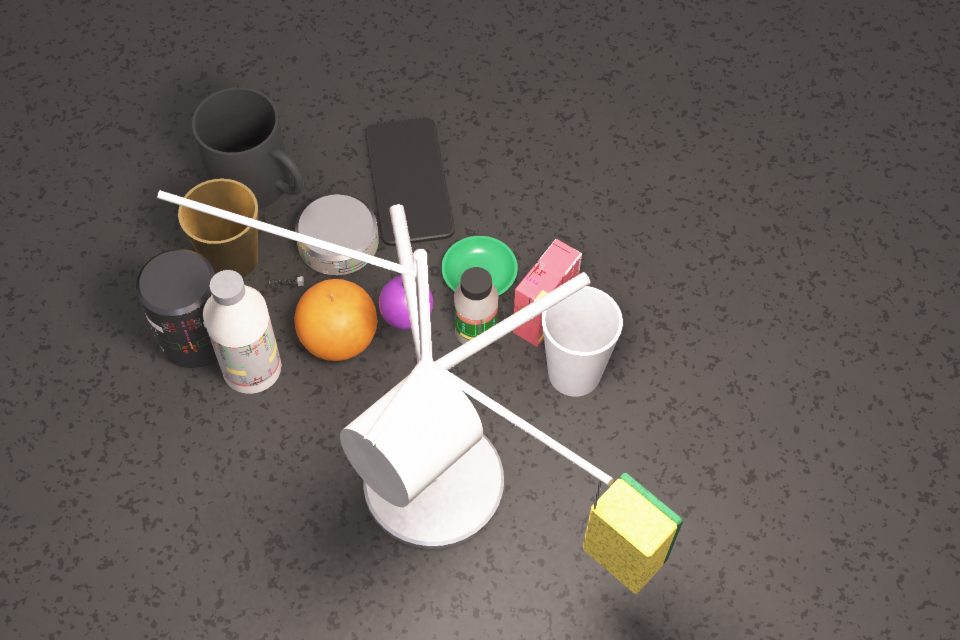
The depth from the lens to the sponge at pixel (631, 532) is 0.97 meters.
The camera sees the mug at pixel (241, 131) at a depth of 1.42 meters.
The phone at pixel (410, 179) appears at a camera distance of 1.41 meters.
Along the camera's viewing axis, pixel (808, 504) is 1.23 meters out.
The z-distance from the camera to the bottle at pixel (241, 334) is 1.19 meters.
